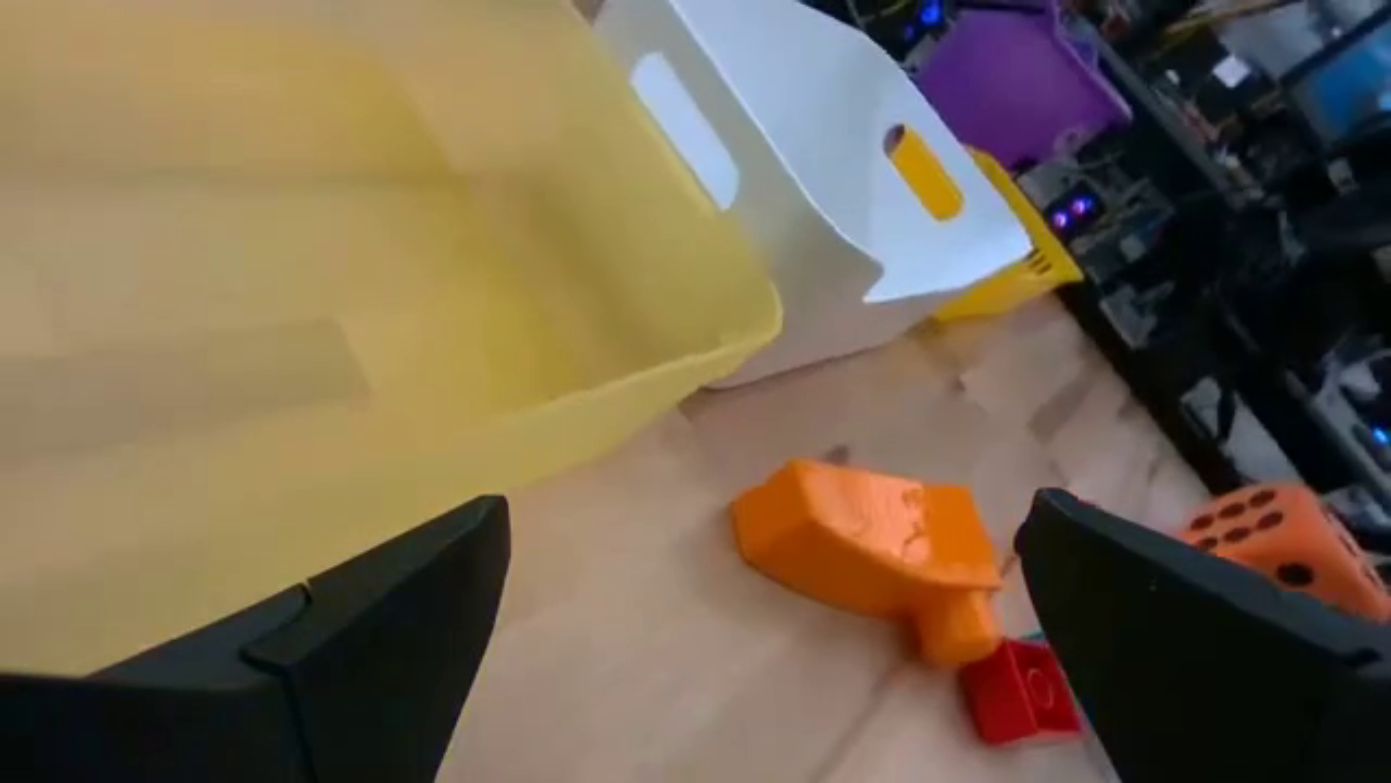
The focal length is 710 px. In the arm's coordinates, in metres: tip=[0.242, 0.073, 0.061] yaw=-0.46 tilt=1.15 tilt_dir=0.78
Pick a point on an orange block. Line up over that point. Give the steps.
Orange block: pixel (866, 540)
Spot straight below the gripper: (537, 662)
Error right in the picture ≈ 0.087 m
Error up in the picture ≈ 0.047 m
Picture right, in the arm's axes = (cos(yaw), sin(yaw)) = (cos(-0.46), sin(-0.46)) = (0.896, -0.444)
Picture up, in the arm's axes = (-sin(yaw), cos(yaw)) = (0.444, 0.896)
Move = error right · picture right + error up · picture up = 0.087 · (0.896, -0.444) + 0.047 · (0.444, 0.896) = (0.099, 0.003) m
New position = tip + move = (0.242, 0.073) + (0.099, 0.003) = (0.341, 0.076) m
Length of the move = √(0.099² + 0.003²) = 0.099 m
Already lined up (within 0.02 m)? 0.099 ≥ 0.02, so no
